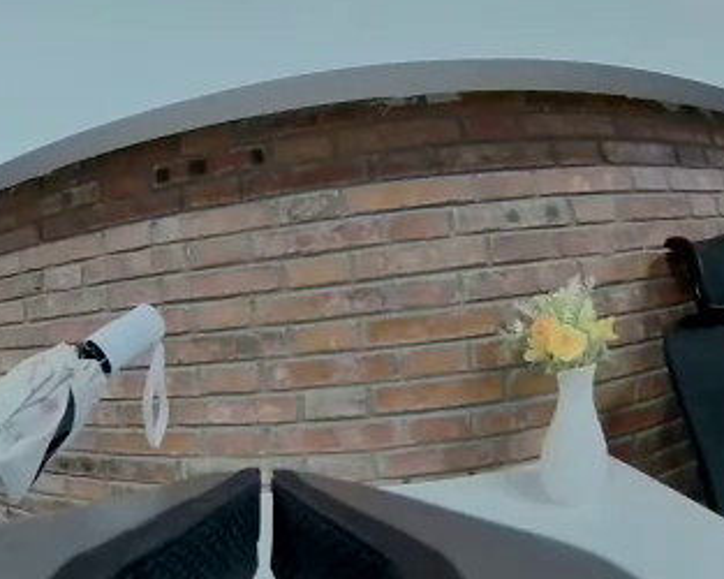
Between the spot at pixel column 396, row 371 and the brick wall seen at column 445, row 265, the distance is 20.3cm.
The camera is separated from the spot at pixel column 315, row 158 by 62.5cm.
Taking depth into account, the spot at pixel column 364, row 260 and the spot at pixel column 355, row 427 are 29.3cm apart.
